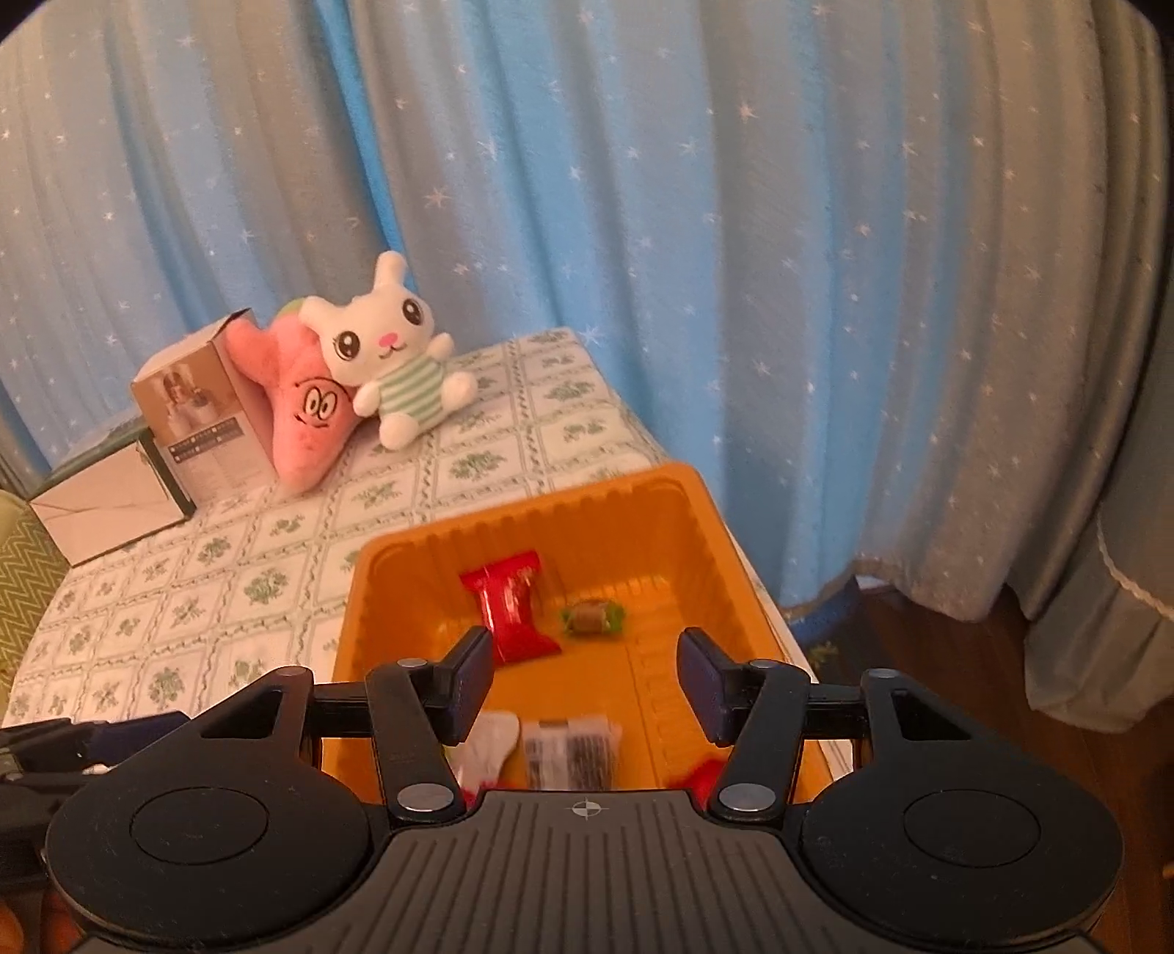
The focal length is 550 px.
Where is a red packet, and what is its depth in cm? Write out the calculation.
Pixel: (509, 606)
Endpoints: (497, 561), (530, 659)
Span in pixels = √((530 - 497)² + (659 - 561)²) = 103 px
Real span ≈ 6.3 cm
Distance = focal length · real span / span in pixels = 550 · 6.3 / 103 = 33.6 cm
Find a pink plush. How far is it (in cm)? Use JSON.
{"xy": [307, 412], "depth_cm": 53.3}
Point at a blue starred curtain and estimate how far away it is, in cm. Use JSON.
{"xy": [734, 257], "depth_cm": 68.6}
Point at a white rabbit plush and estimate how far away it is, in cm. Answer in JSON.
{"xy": [388, 353], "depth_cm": 50.3}
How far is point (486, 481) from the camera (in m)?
0.472
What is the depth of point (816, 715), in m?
0.082
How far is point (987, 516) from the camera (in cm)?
86.1
